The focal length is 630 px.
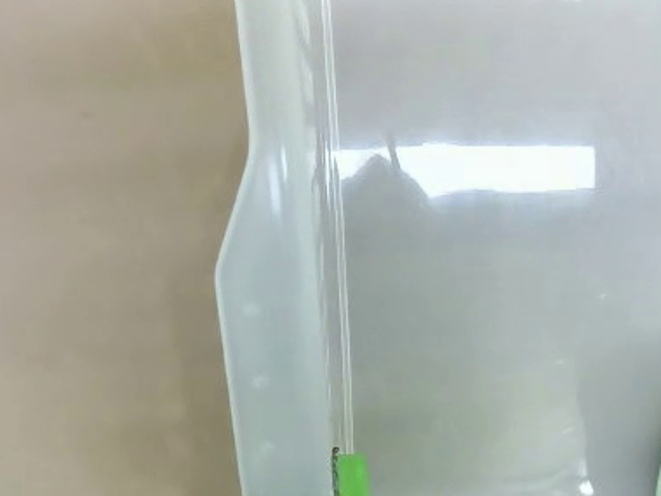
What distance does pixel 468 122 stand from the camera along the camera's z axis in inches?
6.16

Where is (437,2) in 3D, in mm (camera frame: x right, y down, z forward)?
(28, -63, 151)

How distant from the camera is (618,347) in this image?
0.561ft

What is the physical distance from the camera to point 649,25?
6.21 inches

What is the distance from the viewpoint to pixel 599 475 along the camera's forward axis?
0.181 meters

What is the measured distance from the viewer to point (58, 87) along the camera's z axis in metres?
0.159

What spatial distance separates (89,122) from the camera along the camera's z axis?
16.0 centimetres

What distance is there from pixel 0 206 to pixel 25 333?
3.7cm

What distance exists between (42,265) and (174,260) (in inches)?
1.49

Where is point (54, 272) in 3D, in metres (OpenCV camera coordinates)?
(-0.076, 0.006, 0.164)

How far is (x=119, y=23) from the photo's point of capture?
0.159 m

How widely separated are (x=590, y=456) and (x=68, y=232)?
16.9 cm

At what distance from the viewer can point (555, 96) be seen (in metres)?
0.157

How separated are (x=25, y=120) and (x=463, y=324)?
0.131m

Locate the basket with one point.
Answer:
(286, 294)
